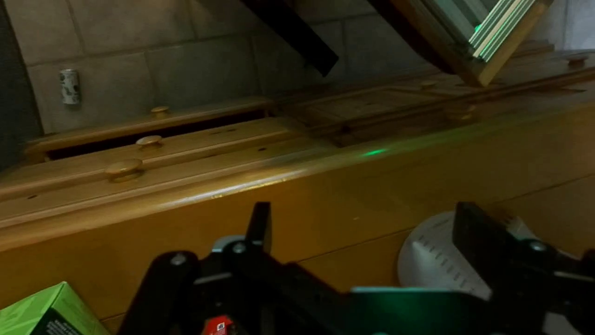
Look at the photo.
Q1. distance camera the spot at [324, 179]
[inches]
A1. The spot at [324, 179] has a depth from the camera of 11.8 in.

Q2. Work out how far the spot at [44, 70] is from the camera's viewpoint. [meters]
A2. The range from the camera to the spot at [44, 70] is 0.979 m.

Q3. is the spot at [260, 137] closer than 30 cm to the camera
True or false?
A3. False

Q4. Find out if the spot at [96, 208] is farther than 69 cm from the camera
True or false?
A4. False

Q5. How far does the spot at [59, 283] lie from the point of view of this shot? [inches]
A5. The depth of the spot at [59, 283] is 10.3 in.

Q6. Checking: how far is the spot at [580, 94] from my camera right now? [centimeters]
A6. The spot at [580, 94] lies at roughly 37.2 cm from the camera.

